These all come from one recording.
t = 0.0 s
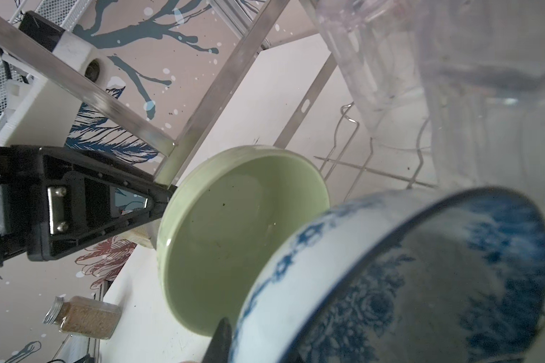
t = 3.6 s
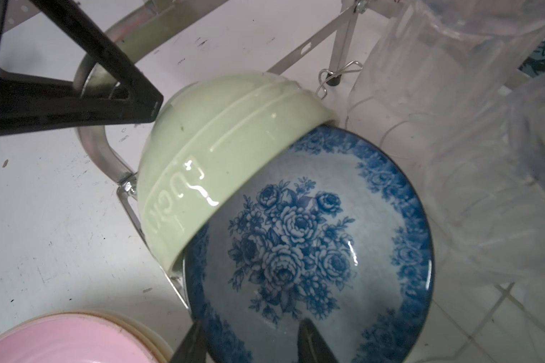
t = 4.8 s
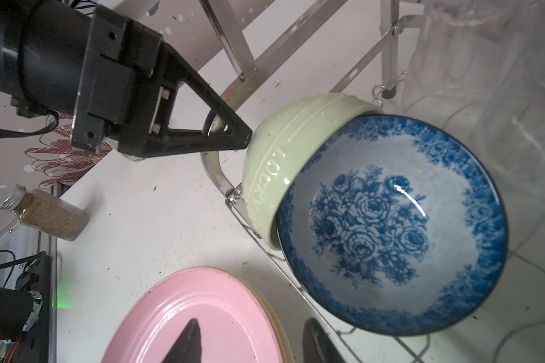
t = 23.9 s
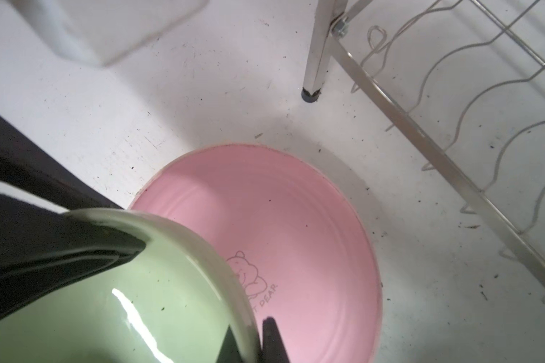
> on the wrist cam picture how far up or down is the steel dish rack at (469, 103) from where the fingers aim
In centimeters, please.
Jog 5.7 cm up.
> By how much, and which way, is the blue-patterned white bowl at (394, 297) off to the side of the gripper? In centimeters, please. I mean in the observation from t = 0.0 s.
6.9 cm right or so.
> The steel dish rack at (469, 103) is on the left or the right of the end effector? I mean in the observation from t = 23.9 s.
right
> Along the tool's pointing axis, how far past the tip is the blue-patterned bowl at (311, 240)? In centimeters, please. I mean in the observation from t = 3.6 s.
About 5.1 cm, forward only.
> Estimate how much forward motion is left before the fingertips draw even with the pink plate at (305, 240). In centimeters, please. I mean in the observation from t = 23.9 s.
Close to 9.2 cm.
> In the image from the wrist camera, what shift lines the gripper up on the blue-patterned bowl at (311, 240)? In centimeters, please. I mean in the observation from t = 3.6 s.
That's 3.6 cm right and 0.1 cm up.
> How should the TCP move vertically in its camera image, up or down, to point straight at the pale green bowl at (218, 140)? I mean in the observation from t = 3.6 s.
It has to go up to point at the pale green bowl at (218, 140).
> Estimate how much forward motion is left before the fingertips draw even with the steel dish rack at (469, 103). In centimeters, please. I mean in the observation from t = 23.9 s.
15.6 cm forward.
